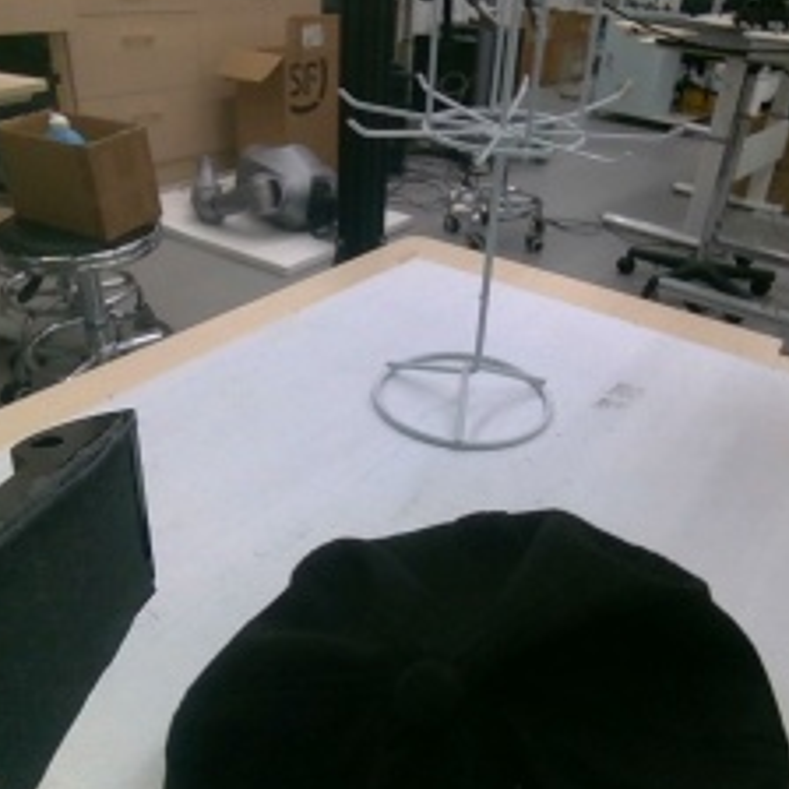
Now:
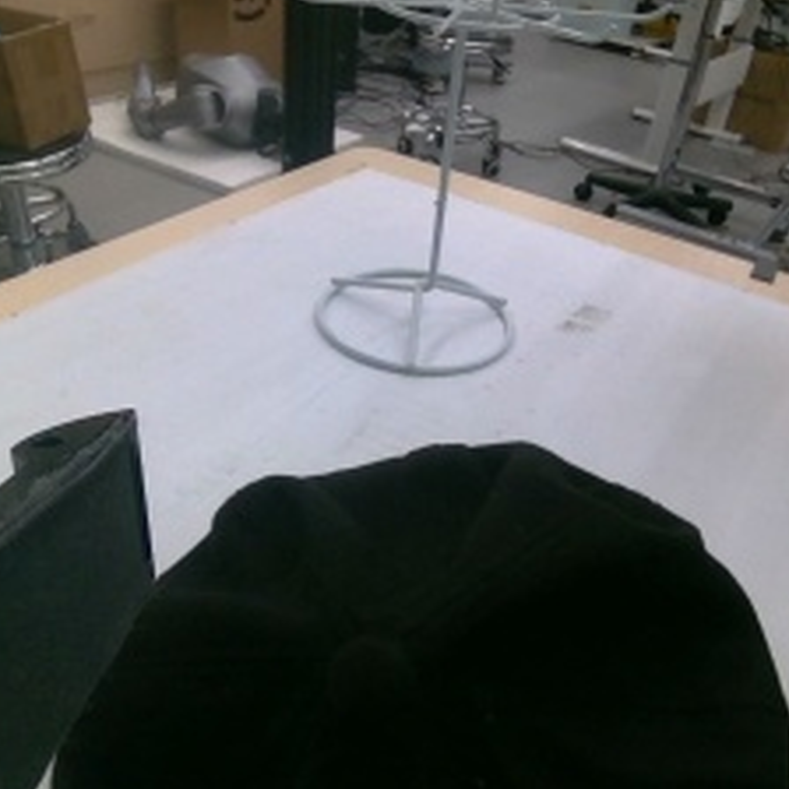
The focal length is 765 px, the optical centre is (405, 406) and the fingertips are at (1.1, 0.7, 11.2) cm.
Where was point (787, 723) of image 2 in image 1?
[787, 754]
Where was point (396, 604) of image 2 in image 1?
[447, 643]
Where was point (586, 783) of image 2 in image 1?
out of view
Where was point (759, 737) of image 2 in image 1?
[761, 764]
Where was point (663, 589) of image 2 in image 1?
[673, 635]
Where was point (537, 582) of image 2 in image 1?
[563, 627]
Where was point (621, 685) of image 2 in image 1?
[638, 715]
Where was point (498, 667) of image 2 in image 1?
[532, 697]
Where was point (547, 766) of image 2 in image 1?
[574, 780]
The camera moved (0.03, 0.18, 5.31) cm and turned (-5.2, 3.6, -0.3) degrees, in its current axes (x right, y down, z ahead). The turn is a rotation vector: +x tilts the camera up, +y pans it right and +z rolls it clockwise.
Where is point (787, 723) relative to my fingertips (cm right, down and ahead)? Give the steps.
In image 1: (787, 754)
Lens distortion: small
Without the rotation = (787, 754) rotated by (5.2, -3.6, 0.3) degrees = (715, 667)
Shift in x = 715 - 787 = -72 px
Pixels from centre = 715 - 405 = 310 px
Depth = (focal length × move right - pixels from centre × move ahead) / shift = (765 × 0.03 - 310 × 5.31) / (-72) = (22.95 - 1646.1) / (-72) = -1623.15 / (-72) = 22.5 cm
Right of the camera ≈ 11.3 cm
Down from the camera ≈ 9.5 cm
Offset = (right, down, depth) - fingertips = (11.3, 9.5, 22.5) - (1.1, 0.7, 11.2) = (10.2, 8.8, 11.3) cm
Would the fingertips close on that exact spot? no
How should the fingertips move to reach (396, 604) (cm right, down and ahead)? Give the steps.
In image 1: (447, 643)
Lens distortion: small
Without the rotation = (447, 643) rotated by (5.2, -3.6, 0.3) degrees = (397, 569)
Shift in y = 569 - 604 = -35 px
Pixels from centre = 569 - 406 = 163 px
Depth = (focal length × move down - pixels from centre × move ahead) / shift = (765 × 0.18 - 163 × 5.31) / (-35) = (137.7 - 865.53) / (-35) = -727.83 / (-35) = 20.8 cm
Right of the camera = (x - centre x) × depth / focal length = (396 - 405) × 20.8 / 765 = -0.2 cm
Down from the camera = (y - centre y) × depth / focal length = (604 - 406) × 20.8 / 765 = 5.4 cm
Offset = (right, down, depth) - fingertips = (-0.2, 5.4, 20.8) - (1.1, 0.7, 11.2) = (-1.3, 4.7, 9.6) cm
Would the fingertips close on that exact spot? no
